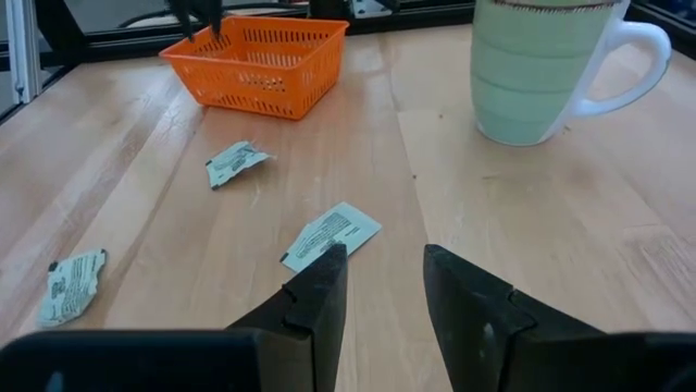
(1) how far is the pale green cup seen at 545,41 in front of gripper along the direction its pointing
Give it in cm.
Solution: 13 cm
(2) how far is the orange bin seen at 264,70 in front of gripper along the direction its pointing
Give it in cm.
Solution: 22 cm
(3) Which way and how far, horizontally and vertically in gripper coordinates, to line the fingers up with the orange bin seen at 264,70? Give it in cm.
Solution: left 8 cm, then up 5 cm
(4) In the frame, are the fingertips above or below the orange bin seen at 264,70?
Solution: below
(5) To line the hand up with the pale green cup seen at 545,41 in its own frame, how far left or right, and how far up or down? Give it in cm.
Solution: right 10 cm, then up 7 cm
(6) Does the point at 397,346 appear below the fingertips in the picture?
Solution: yes
